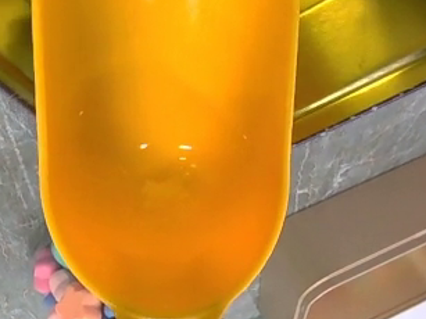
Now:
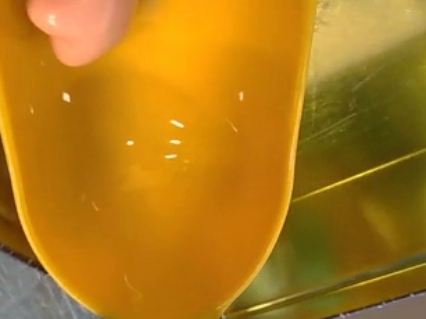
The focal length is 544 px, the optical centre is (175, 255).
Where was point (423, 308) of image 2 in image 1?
[376, 220]
